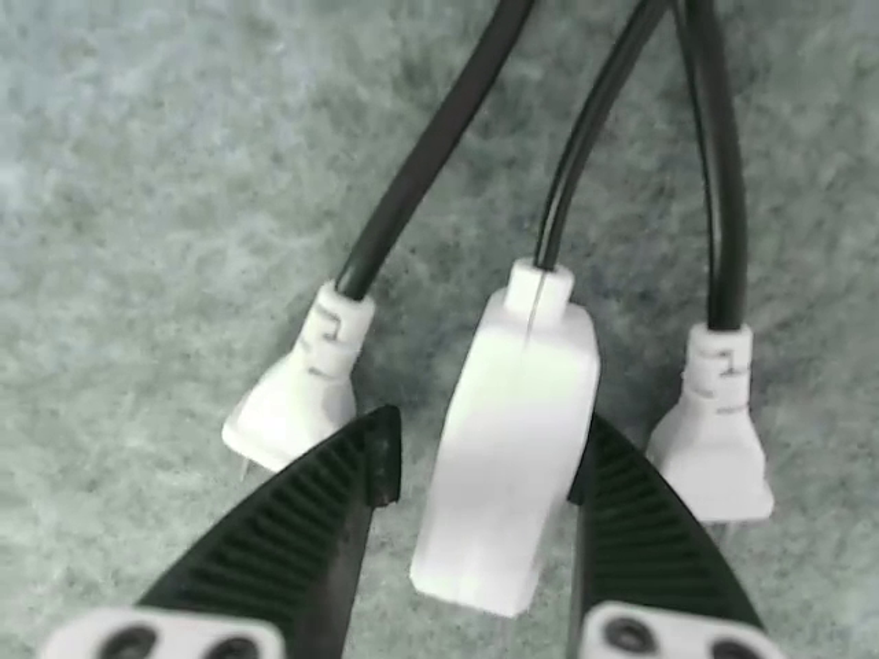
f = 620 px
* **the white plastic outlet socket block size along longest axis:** 6.4 cm
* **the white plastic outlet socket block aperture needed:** 2.4 cm
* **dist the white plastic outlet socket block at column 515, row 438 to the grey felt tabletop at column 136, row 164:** 8.3 cm
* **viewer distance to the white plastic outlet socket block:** 10.5 cm
